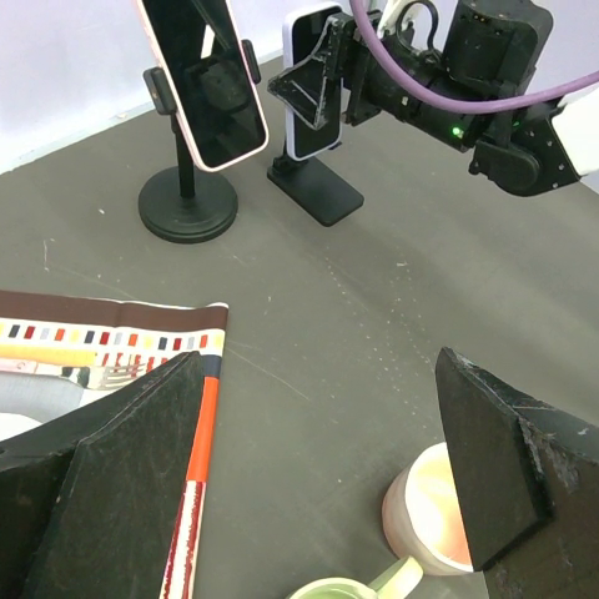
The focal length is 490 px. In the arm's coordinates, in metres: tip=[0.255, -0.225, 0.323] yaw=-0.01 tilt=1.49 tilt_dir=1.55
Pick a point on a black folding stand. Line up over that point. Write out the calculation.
Black folding stand: pixel (187, 205)
Spot straight below the gripper: (276, 540)
Error right in the picture ≈ -0.120 m
Error up in the picture ≈ 0.337 m
Picture right, in the arm's axes = (cos(yaw), sin(yaw)) = (cos(-0.01), sin(-0.01)) = (1.000, -0.010)
Picture up, in the arm's axes = (-sin(yaw), cos(yaw)) = (0.010, 1.000)
Move = error right * picture right + error up * picture up = -0.120 * (1.000, -0.010) + 0.337 * (0.010, 1.000) = (-0.117, 0.338) m
New position = tip + move = (0.255, -0.225) + (-0.117, 0.338) = (0.138, 0.113) m
Length of the move = sqrt((-0.117)^2 + 0.338^2) = 0.358 m
Already lined up (within 0.02 m)? 0.358 >= 0.02, so no
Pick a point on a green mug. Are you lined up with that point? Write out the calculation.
Green mug: pixel (401, 579)
Spot straight below the gripper: (276, 540)
Error right in the picture ≈ 0.081 m
Error up in the picture ≈ -0.034 m
Picture right, in the arm's axes = (cos(yaw), sin(yaw)) = (cos(-0.01), sin(-0.01)) = (1.000, -0.010)
Picture up, in the arm's axes = (-sin(yaw), cos(yaw)) = (0.010, 1.000)
Move = error right * picture right + error up * picture up = 0.081 * (1.000, -0.010) + (-0.034) * (0.010, 1.000) = (0.081, -0.035) m
New position = tip + move = (0.255, -0.225) + (0.081, -0.035) = (0.336, -0.260) m
Length of the move = sqrt(0.081^2 + (-0.035)^2) = 0.088 m
Lined up (within 0.02 m)? 0.088 >= 0.02, so no
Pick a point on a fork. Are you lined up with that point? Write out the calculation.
Fork: pixel (90, 377)
Spot straight below the gripper: (276, 540)
Error right in the picture ≈ -0.178 m
Error up in the picture ≈ 0.128 m
Picture right, in the arm's axes = (cos(yaw), sin(yaw)) = (cos(-0.01), sin(-0.01)) = (1.000, -0.010)
Picture up, in the arm's axes = (-sin(yaw), cos(yaw)) = (0.010, 1.000)
Move = error right * picture right + error up * picture up = -0.178 * (1.000, -0.010) + 0.128 * (0.010, 1.000) = (-0.177, 0.130) m
New position = tip + move = (0.255, -0.225) + (-0.177, 0.130) = (0.078, -0.095) m
Length of the move = sqrt((-0.177)^2 + 0.130^2) = 0.220 m
Lined up (within 0.02 m)? 0.220 >= 0.02, so no
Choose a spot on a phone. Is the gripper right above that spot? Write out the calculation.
Phone: pixel (196, 44)
Spot straight below the gripper: (276, 540)
Error right in the picture ≈ -0.091 m
Error up in the picture ≈ 0.315 m
Picture right, in the arm's axes = (cos(yaw), sin(yaw)) = (cos(-0.01), sin(-0.01)) = (1.000, -0.010)
Picture up, in the arm's axes = (-sin(yaw), cos(yaw)) = (0.010, 1.000)
Move = error right * picture right + error up * picture up = -0.091 * (1.000, -0.010) + 0.315 * (0.010, 1.000) = (-0.088, 0.316) m
New position = tip + move = (0.255, -0.225) + (-0.088, 0.316) = (0.167, 0.091) m
Length of the move = sqrt((-0.088)^2 + 0.316^2) = 0.328 m
Lined up (within 0.02 m)? 0.328 >= 0.02, so no
